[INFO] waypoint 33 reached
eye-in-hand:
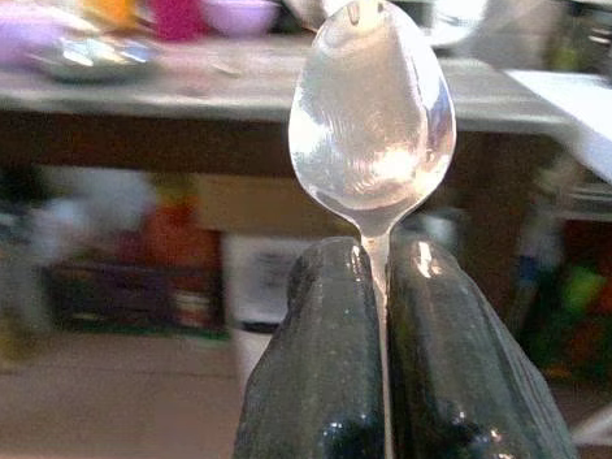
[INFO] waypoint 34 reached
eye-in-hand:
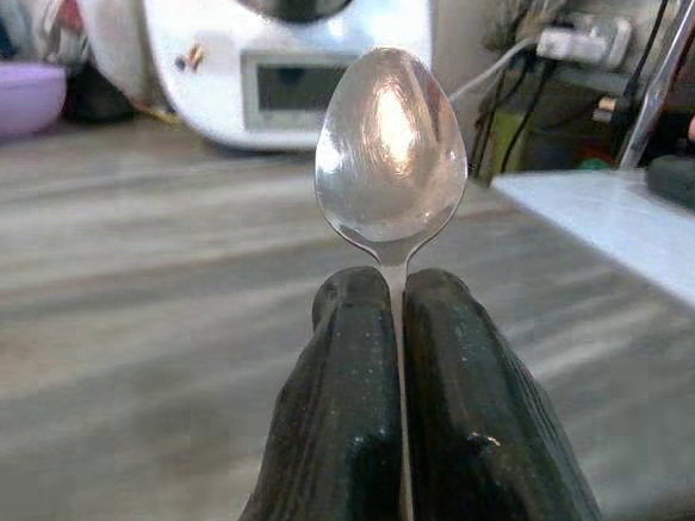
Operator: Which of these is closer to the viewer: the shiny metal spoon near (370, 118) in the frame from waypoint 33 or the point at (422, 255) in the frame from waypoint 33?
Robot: point at (422, 255) in the frame from waypoint 33
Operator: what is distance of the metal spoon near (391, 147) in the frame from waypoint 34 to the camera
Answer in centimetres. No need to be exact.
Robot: 12
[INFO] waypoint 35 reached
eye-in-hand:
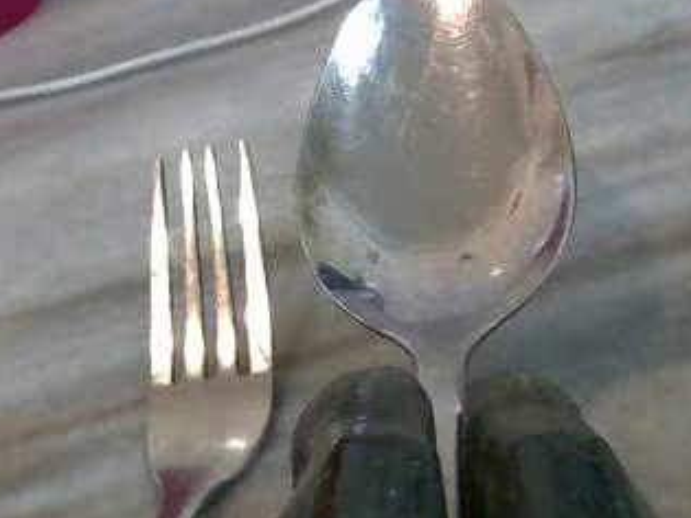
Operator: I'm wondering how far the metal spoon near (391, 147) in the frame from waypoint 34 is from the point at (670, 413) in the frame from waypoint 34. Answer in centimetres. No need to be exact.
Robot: 16
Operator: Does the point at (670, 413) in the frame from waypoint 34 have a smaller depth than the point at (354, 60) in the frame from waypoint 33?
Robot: No
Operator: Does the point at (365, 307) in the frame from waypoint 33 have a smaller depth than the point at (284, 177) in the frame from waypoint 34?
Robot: Yes
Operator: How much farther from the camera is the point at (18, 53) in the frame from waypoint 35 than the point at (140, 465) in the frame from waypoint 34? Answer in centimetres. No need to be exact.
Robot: 17
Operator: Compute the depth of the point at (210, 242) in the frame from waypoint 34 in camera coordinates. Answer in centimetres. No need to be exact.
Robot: 32
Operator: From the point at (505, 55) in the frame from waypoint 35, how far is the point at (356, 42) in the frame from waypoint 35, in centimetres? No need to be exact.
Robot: 2
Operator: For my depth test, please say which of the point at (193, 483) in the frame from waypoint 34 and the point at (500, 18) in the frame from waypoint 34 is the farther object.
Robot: point at (500, 18) in the frame from waypoint 34
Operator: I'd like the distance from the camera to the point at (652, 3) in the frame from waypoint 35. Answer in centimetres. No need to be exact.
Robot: 23
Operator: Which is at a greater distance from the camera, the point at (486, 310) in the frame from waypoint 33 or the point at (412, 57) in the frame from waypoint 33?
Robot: point at (412, 57) in the frame from waypoint 33
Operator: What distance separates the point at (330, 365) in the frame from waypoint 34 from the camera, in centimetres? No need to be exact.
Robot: 7
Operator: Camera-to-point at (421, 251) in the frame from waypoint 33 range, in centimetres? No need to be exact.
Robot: 9
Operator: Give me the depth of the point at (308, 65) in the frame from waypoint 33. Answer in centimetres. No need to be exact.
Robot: 13
